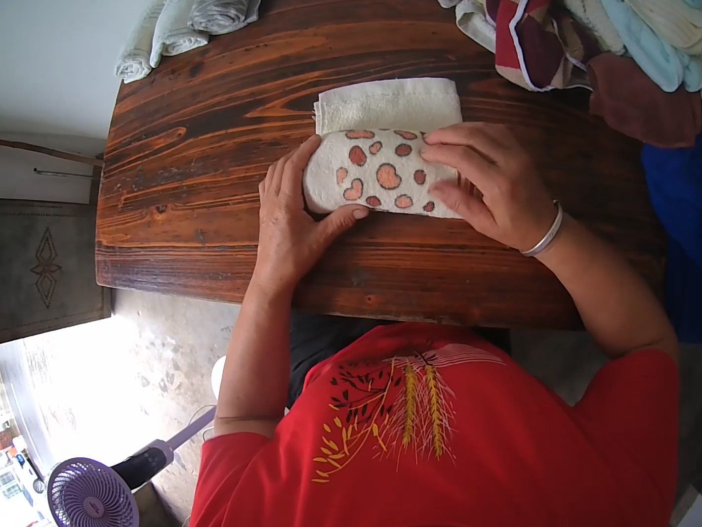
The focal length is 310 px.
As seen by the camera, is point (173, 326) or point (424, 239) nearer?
point (424, 239)

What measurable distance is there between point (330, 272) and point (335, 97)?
203 mm

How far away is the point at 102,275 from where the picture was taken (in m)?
0.437

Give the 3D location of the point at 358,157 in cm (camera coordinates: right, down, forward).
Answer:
(0.6, -9.4, 26.0)

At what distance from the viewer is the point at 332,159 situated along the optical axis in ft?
0.875

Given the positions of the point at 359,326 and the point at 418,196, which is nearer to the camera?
the point at 418,196

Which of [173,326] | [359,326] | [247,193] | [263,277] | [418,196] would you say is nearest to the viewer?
[418,196]

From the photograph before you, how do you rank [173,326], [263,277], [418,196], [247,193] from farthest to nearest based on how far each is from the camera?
[173,326], [247,193], [263,277], [418,196]

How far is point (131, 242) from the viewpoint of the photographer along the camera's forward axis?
1.331ft

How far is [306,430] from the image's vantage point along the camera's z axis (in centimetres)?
22.5

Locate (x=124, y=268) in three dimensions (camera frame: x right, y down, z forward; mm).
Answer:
(-383, 1, 414)

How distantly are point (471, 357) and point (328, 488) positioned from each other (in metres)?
0.170

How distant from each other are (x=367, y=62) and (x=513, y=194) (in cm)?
24.5

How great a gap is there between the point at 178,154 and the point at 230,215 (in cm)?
14.6

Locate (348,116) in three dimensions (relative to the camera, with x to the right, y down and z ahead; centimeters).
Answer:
(-0.2, -16.6, 31.5)

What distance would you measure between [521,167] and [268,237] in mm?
241

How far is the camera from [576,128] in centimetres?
26.5

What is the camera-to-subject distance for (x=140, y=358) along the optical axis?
1.483 m

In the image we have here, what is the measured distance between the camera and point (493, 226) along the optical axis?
23.7 cm

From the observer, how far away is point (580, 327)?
0.273 meters

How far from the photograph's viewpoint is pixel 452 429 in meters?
0.205

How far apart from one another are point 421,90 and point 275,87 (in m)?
0.184

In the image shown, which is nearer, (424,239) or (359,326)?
(424,239)
